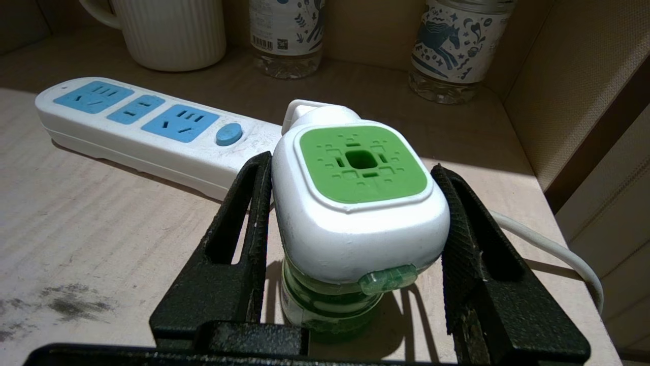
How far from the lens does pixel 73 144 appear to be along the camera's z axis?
0.699 ft

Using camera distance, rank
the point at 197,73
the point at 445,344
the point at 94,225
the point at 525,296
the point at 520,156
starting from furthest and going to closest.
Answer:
the point at 197,73
the point at 520,156
the point at 94,225
the point at 445,344
the point at 525,296

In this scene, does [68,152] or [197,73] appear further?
[197,73]

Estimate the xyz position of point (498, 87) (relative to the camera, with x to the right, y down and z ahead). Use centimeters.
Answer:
(17.5, -9.9, 33.0)

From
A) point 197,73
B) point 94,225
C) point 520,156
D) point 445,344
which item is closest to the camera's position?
point 445,344

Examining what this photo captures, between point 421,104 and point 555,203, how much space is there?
139 millimetres

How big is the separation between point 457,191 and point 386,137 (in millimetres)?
28

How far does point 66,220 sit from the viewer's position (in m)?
0.179

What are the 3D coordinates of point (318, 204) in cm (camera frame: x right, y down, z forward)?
(-0.2, 0.5, 8.3)

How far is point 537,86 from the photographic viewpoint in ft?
0.873

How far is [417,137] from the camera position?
268 millimetres

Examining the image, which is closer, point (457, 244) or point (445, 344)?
point (457, 244)

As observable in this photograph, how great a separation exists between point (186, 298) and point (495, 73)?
1.156 ft

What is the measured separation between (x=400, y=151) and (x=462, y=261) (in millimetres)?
36

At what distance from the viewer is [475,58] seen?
0.905 ft

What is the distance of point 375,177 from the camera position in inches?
3.57

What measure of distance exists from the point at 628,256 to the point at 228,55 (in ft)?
2.599

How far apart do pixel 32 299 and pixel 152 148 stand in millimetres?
90

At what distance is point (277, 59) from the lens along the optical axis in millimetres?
308

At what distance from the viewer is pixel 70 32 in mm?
358

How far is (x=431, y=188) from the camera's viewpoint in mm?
91

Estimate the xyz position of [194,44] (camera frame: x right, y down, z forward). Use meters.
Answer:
(-0.122, -0.129, 0.301)

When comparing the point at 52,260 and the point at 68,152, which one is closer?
the point at 52,260
